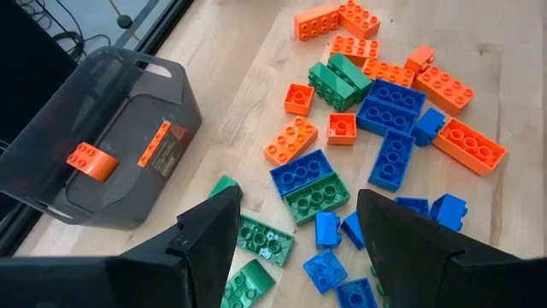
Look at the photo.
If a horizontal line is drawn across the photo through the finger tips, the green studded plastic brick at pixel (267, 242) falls below it.
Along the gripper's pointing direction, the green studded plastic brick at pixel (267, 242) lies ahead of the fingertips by 15 centimetres.
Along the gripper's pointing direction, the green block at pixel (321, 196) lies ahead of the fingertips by 17 centimetres.
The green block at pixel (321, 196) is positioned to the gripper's right.
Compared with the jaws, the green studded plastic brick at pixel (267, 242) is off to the left.
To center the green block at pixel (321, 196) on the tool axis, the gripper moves 4 centimetres to the right and 9 centimetres down.
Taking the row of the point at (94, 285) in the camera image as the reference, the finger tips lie above it.
